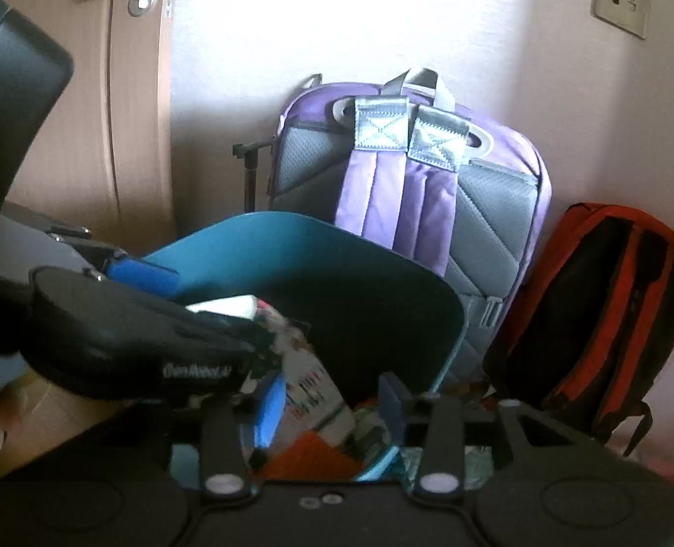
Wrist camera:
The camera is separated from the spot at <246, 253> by thirty-four centimetres.
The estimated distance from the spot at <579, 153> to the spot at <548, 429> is forty-nine centimetres.
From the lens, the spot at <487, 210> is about thirty-three centimetres away.
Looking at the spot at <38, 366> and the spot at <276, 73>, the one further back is the spot at <276, 73>.
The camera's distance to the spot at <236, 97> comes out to fifty-eight centimetres.
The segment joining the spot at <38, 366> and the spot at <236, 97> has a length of sixty-three centimetres.
